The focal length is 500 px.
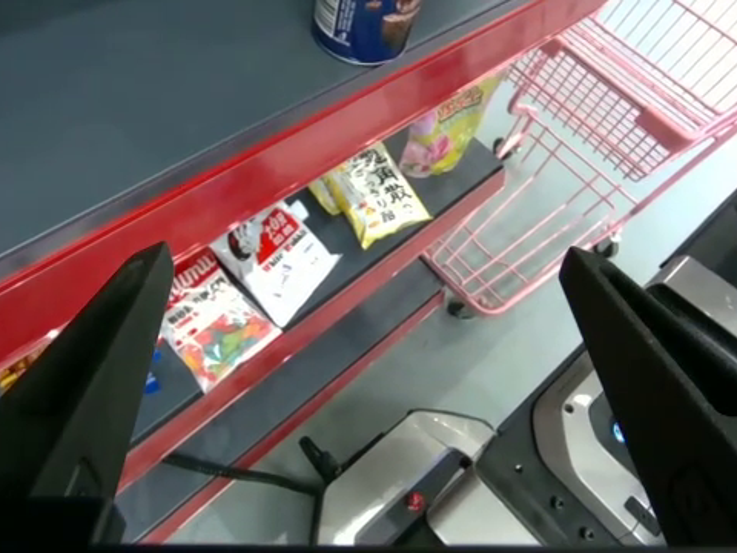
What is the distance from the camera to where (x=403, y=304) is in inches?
47.32

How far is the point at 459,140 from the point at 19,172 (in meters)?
0.684

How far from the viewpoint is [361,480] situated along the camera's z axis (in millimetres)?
895

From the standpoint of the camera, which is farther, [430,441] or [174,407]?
[430,441]

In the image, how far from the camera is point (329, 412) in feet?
3.824

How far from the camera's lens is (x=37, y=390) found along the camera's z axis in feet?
0.257

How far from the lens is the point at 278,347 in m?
0.671

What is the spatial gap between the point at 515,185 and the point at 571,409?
129.5 centimetres

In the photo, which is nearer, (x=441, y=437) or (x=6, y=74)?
(x=6, y=74)

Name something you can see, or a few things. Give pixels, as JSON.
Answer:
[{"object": "pink cart", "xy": [579, 169]}]

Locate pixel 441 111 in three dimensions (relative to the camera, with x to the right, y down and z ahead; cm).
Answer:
(10.3, -23.8, 74.0)

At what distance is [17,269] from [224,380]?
429 millimetres

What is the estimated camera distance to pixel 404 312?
119.4 cm

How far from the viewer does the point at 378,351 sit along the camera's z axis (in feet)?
3.852

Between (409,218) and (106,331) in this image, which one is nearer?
(106,331)

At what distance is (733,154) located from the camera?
208.4cm

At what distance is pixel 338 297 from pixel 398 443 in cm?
37.2

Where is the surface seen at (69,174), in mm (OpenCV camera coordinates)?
(-150, -51, 241)
